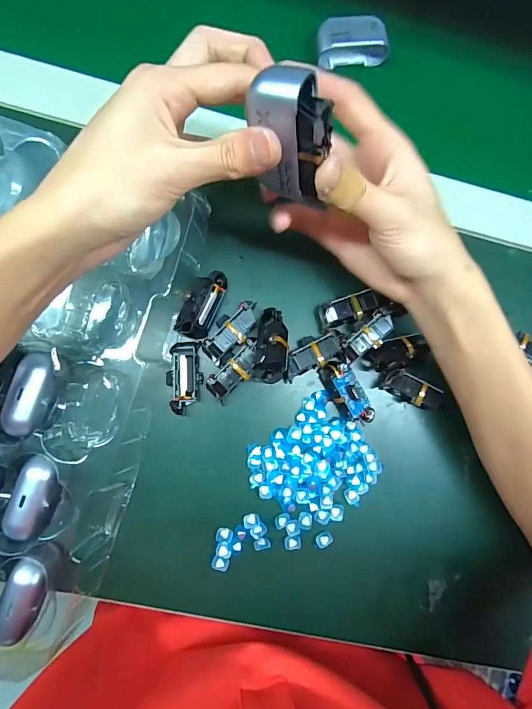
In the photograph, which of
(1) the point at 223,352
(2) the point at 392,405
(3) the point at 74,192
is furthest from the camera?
(2) the point at 392,405

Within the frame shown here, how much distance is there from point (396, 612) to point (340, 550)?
0.070 meters

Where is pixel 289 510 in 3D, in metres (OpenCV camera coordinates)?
(0.019, 0.122, 0.306)

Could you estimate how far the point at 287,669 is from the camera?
0.844ft

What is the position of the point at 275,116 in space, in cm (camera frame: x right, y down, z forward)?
(0.4, -10.6, 17.5)

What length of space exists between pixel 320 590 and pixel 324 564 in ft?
0.067

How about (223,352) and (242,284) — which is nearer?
(223,352)

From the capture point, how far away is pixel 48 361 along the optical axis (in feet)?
0.900

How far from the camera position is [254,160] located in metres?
0.184

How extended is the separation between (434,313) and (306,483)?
0.519 ft

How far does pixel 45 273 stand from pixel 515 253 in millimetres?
357

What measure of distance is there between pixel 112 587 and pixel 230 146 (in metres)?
0.309

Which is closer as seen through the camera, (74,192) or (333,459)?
(74,192)

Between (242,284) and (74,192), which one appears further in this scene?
(242,284)

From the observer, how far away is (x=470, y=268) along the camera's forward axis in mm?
238

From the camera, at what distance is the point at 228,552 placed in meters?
0.301

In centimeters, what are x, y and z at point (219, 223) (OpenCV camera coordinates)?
(-3.7, -10.6, 31.6)

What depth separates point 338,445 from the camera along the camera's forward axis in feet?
1.015

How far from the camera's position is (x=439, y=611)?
0.317m

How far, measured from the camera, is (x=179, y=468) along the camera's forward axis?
30.6 cm

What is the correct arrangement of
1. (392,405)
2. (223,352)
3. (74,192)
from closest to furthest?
1. (74,192)
2. (223,352)
3. (392,405)

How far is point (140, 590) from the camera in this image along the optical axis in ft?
0.972

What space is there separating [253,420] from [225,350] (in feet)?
0.203
